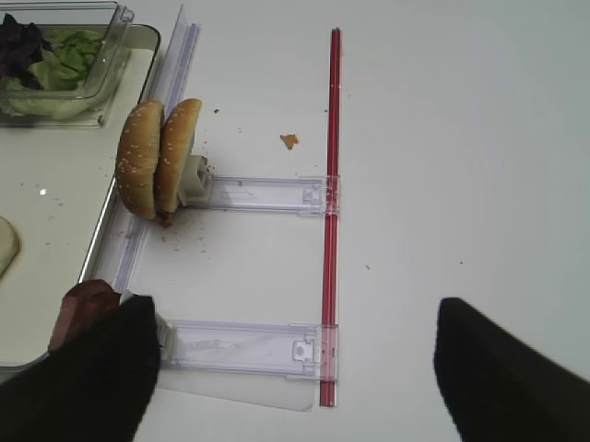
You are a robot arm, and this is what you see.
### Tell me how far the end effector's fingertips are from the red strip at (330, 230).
26.1cm.

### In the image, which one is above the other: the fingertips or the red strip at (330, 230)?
The red strip at (330, 230).

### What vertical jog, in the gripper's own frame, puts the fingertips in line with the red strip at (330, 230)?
Down by 8.3cm.

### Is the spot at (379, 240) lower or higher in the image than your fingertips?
Higher.

